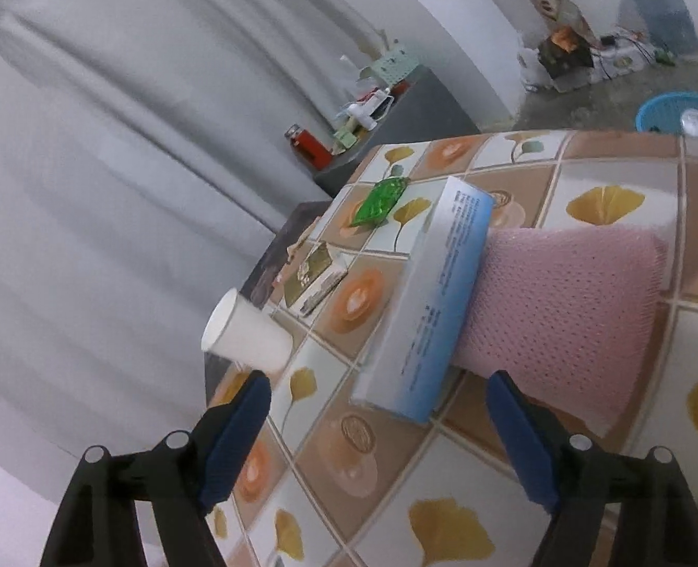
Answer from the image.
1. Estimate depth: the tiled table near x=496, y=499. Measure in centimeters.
10 cm
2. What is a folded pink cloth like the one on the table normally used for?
It is normally used for wiping or drying things.
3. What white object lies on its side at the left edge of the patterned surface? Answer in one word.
Cup
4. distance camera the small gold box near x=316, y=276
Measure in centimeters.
33 cm
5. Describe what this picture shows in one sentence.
A gripper reaches over a surface patterned with ginkgo leaves and coffee cups, on which lie a blue and white box, a pink cloth, a white cup, a shiny green packet and a small box, with a grey curtain to the left.
